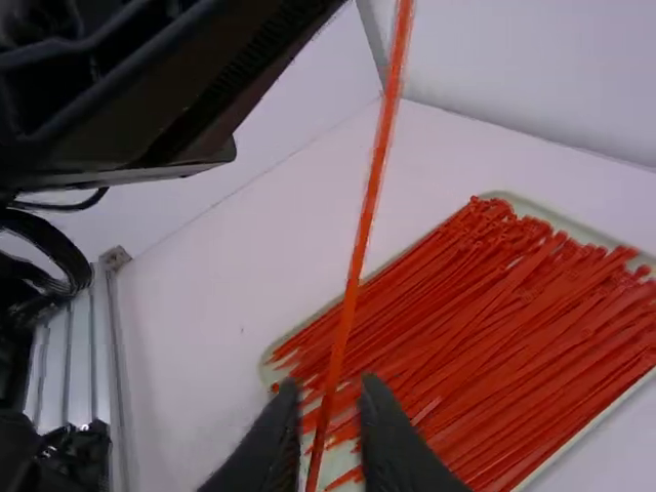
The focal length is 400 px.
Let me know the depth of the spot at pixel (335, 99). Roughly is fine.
0.81 metres
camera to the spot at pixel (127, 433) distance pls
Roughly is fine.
0.46 metres
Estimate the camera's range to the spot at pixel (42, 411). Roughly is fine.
0.50 metres
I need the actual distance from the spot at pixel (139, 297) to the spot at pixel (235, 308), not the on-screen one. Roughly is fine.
0.21 metres
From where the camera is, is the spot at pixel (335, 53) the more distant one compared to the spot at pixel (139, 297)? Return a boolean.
True
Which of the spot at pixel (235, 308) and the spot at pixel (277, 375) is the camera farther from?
The spot at pixel (235, 308)
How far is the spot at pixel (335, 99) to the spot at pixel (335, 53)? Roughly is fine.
0.08 metres
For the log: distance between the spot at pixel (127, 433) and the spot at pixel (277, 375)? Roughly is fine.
0.19 metres
